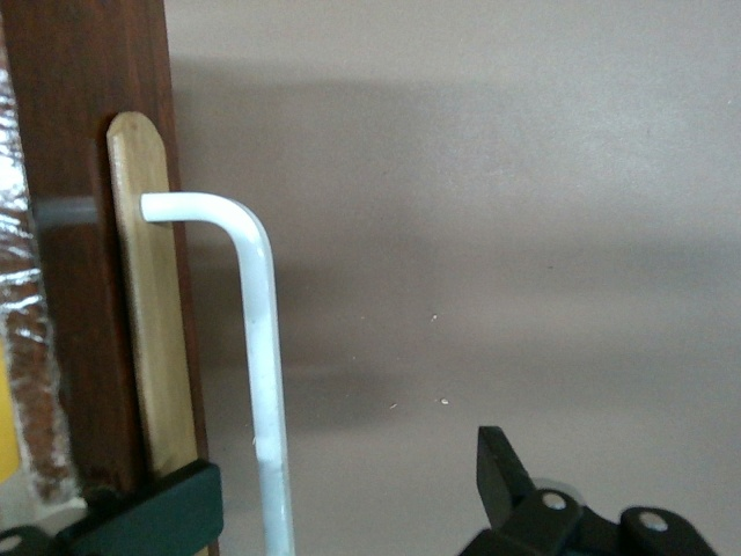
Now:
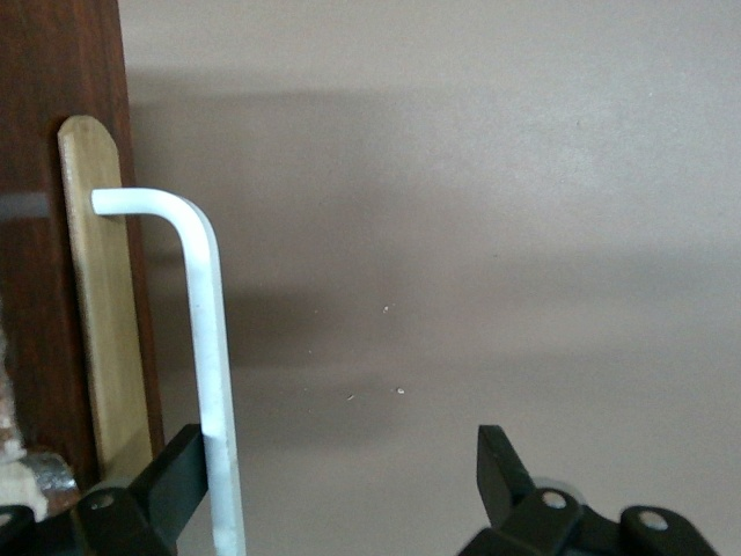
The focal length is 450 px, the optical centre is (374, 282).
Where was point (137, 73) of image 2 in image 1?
[185, 61]
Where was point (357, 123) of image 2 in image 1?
[407, 123]
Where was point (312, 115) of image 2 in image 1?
[361, 112]
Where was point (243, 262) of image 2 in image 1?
[282, 259]
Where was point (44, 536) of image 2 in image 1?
on the gripper
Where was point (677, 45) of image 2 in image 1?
out of view
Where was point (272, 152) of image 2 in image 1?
[318, 148]
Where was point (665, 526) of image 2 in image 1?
on the gripper
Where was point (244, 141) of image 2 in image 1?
[291, 136]
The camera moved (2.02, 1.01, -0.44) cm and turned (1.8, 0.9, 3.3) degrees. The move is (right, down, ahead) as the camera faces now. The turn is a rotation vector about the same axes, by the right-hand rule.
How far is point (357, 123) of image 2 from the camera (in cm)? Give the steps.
Match in image 1: (407, 123)
Lens distortion: small
Corrected for the turn = (407, 123) rotated by (-1.8, -0.9, -3.3) degrees = (391, 137)
Disparity in x = 391 - 357 = 34 px
Pixels from centre = 391 - 374 = 17 px
Depth = (focal length × move right - pixels from centre × move ahead) / disparity = (450 × 2.02 - 17 × (-0.44)) / 34 = (909 - (-7.48)) / 34 = 916.48 / 34 = 27.0 cm
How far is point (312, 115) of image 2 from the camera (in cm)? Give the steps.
Match in image 1: (361, 112)
Lens distortion: small
Corrected for the turn = (361, 112) rotated by (-1.8, -0.9, -3.3) degrees = (345, 129)
Disparity in x = 345 - 312 = 33 px
Pixels from centre = 345 - 374 = -29 px
Depth = (focal length × move right - pixels from centre × move ahead) / disparity = (450 × 2.02 - (-29) × (-0.44)) / 33 = (909 - 12.76) / 33 = 896.24 / 33 = 27.2 cm
